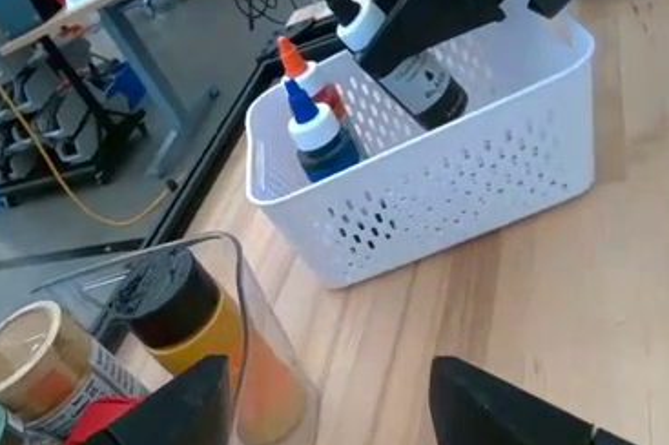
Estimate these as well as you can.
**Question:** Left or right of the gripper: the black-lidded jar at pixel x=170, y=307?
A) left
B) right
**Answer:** A)

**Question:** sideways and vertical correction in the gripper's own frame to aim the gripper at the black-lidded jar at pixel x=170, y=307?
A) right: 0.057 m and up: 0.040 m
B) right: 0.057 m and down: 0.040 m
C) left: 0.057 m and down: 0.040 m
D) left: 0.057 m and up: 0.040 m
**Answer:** C)

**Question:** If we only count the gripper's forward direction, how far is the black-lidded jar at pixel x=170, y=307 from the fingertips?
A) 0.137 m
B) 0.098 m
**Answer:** A)

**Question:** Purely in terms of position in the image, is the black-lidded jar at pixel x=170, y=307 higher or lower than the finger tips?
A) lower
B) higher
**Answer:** B)

